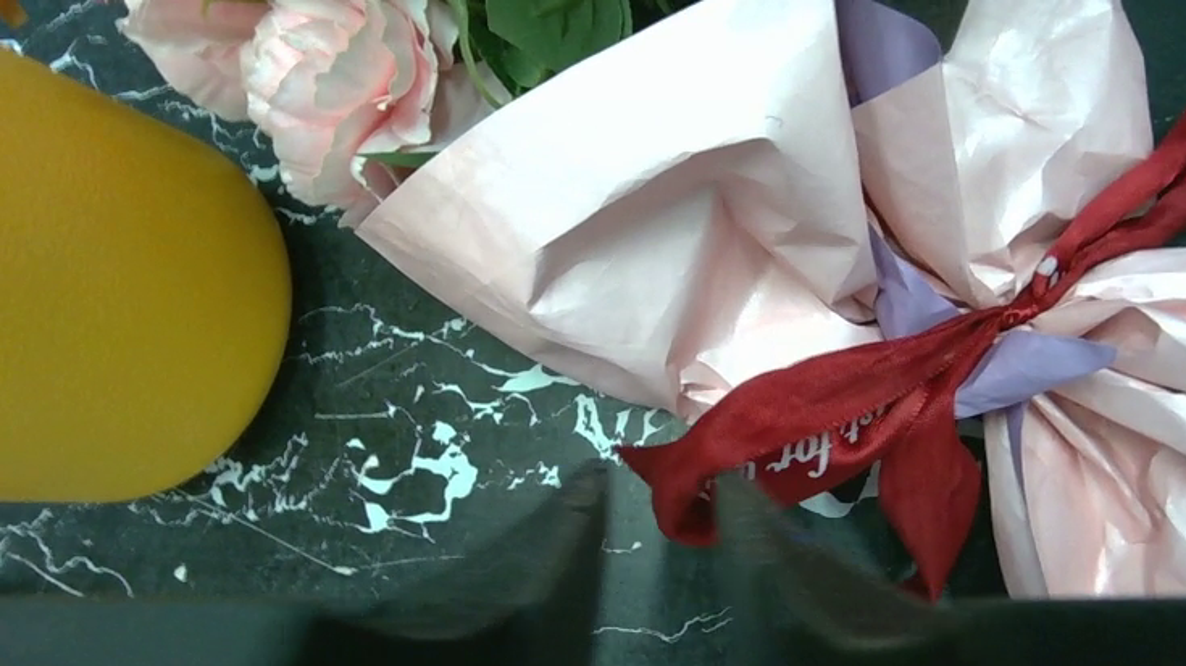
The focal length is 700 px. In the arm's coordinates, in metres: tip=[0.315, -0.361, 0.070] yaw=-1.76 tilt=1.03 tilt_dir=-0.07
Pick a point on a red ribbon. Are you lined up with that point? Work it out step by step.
Red ribbon: at (847, 410)
Spot straight below the gripper: (669, 477)
Gap right in the image ≈ 0.039 m
Gap up in the image ≈ 0.014 m
Image right, in the arm's axes = (cos(yaw), sin(yaw)) = (cos(-1.76), sin(-1.76)) = (-0.188, -0.982)
Image up, in the arm's axes = (-sin(yaw), cos(yaw)) = (0.982, -0.188)
Move = gap right · image right + gap up · image up = 0.039 · (-0.188, -0.982) + 0.014 · (0.982, -0.188) = (0.006, -0.041) m
New position = tip + move = (0.315, -0.361) + (0.006, -0.041) = (0.321, -0.402) m
Length of the move = √(0.006² + (-0.041)²) = 0.041 m
Lined up (within 0.02 m)? 0.041 ≥ 0.02, so no
